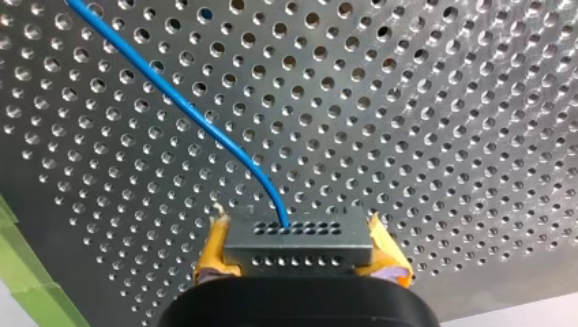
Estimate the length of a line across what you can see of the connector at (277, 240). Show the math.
Physical span ≈ 4.0 cm
Edge pixels: (227, 239), (370, 243)
Span in the image = √((370 − 227)² + (243 − 239)²) = 143 px
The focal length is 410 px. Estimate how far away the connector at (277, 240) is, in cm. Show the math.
Depth = focal length × physical span / span in the image = 410 × 4.0 / 143 = 11.5 cm
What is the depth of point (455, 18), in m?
0.249
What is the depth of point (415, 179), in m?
0.307
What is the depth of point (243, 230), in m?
0.120
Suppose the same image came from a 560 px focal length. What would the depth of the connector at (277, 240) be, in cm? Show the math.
Depth = focal length × physical span / span in the image = 560 × 4.0 / 143 = 15.7 cm
